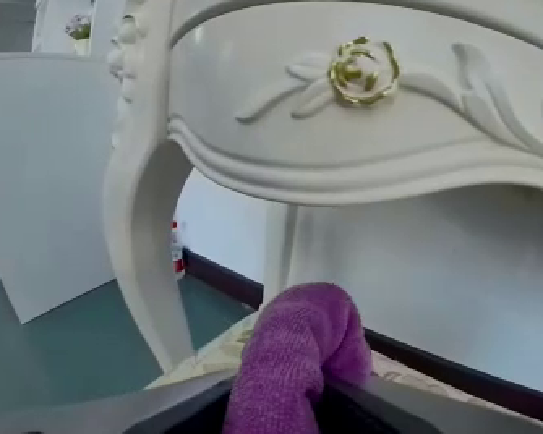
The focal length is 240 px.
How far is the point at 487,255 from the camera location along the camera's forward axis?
41.3 centimetres

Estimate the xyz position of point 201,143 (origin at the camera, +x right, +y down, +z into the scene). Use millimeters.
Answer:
(-42, -45, 144)

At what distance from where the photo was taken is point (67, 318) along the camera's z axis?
0.637 meters

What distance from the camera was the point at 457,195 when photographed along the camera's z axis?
0.431 metres

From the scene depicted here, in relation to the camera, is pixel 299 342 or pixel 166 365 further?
pixel 166 365

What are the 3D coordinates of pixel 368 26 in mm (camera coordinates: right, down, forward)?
(38, -78, 84)

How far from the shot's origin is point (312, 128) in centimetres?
10.6

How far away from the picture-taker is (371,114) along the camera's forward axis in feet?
0.307

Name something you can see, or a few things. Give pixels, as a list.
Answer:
- seat (195, 355)
- cloth (282, 431)

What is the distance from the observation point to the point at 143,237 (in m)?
0.237

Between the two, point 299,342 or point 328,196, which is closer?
point 299,342

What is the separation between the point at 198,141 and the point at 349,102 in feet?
0.299

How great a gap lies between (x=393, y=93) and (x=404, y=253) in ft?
1.690

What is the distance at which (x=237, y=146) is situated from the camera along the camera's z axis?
12.6cm

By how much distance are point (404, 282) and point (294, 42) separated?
57.4 cm

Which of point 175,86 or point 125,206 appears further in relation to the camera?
point 125,206

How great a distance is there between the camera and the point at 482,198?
0.404m

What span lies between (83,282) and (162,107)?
86.5cm
